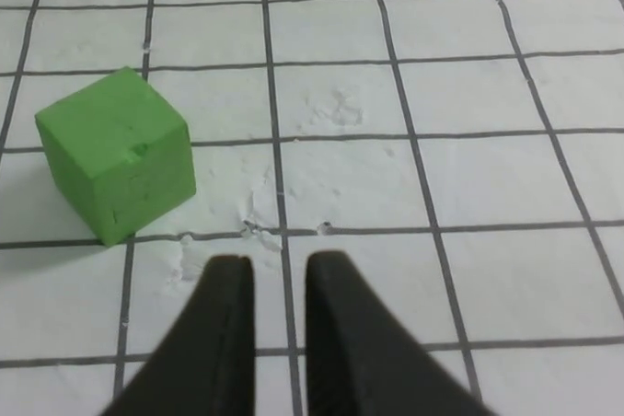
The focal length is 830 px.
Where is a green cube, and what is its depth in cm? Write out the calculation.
Location: (117, 154)
Edge pixels: (79, 90), (160, 215)
Apparent size = √((160 − 79)² + (215 − 90)²) = 149 px
Physical size ≈ 4.7 cm
Distance from the camera = focal length × physical size / apparent size = 830 × 4.7 / 149 = 26.2 cm
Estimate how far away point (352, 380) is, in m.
0.09
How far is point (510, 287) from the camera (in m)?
0.25
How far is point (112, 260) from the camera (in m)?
0.26
